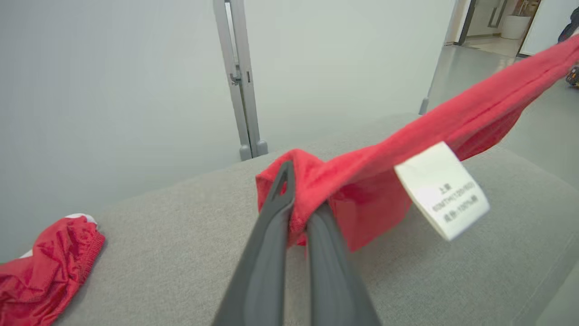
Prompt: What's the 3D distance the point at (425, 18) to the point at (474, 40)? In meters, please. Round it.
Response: about 3.48 meters

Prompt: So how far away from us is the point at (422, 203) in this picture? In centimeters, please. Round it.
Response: about 9 centimeters

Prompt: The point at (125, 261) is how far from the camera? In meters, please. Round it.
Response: about 0.33 meters

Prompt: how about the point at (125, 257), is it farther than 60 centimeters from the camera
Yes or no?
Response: no

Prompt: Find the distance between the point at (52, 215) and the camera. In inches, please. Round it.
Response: about 25 inches

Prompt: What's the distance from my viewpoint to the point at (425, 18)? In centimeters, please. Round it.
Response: about 92 centimeters

